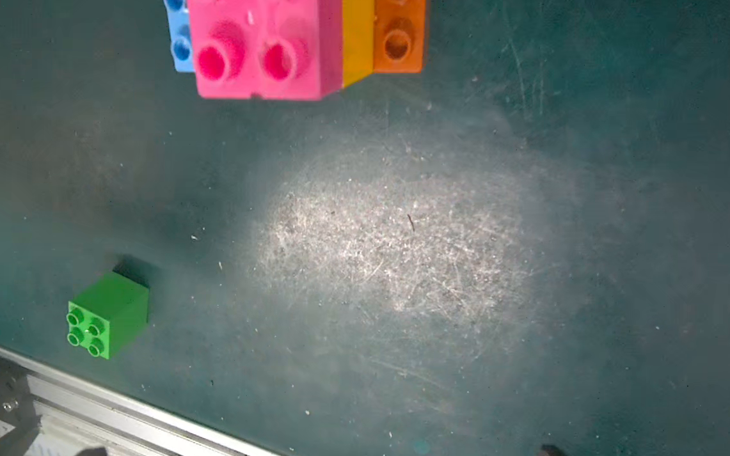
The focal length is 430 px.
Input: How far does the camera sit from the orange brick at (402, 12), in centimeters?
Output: 14.2 cm
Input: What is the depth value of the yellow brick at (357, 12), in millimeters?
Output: 121 mm
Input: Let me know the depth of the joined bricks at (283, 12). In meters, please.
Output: 0.092 m
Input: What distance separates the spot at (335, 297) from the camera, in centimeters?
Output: 25.3 cm
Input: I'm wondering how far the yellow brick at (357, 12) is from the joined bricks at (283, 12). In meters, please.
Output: 0.034 m
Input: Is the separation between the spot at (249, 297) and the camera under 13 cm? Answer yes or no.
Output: no
